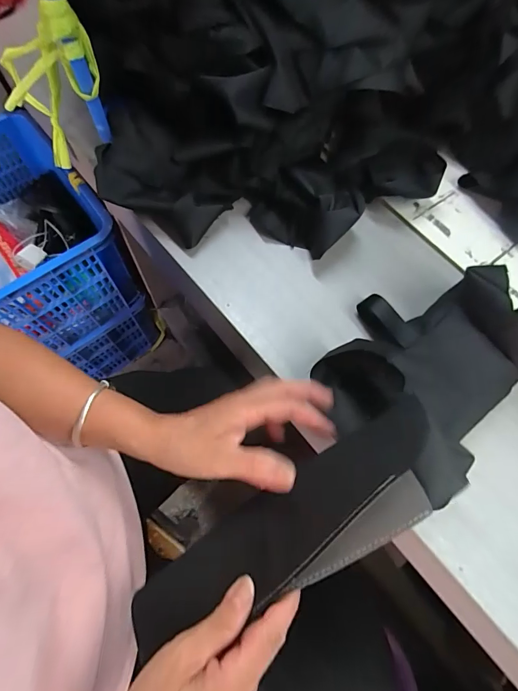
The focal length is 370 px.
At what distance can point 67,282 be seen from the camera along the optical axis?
27.57 inches

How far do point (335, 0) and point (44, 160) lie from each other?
29.51 inches

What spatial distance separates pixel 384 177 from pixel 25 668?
0.572m

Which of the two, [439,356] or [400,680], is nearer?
[439,356]

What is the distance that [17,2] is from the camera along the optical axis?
23.93 inches

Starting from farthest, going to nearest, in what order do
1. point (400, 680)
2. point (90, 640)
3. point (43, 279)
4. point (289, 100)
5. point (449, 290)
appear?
point (400, 680) > point (43, 279) > point (449, 290) > point (289, 100) > point (90, 640)

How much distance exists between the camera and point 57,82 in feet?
1.486

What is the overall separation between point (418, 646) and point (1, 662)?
82.0cm

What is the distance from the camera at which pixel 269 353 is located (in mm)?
460

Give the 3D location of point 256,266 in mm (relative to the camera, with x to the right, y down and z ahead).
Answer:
(-5, -116, 492)

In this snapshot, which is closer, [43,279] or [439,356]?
[439,356]

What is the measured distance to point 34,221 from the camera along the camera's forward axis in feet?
2.997

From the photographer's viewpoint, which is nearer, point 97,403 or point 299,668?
point 97,403

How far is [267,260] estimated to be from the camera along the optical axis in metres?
0.497

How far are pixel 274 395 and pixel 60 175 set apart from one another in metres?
0.865

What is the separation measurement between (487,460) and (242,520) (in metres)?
0.278

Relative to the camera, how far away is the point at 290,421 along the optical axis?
1.093 ft

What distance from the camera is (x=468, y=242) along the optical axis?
1.673 feet

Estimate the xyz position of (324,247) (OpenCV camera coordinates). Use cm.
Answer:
(8.4, -13.4, 46.5)

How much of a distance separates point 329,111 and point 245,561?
0.501m

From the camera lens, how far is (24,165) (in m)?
0.810

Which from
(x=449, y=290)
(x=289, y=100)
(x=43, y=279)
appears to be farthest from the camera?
(x=43, y=279)

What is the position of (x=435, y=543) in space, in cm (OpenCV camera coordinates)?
(17.3, 18.6, 40.9)
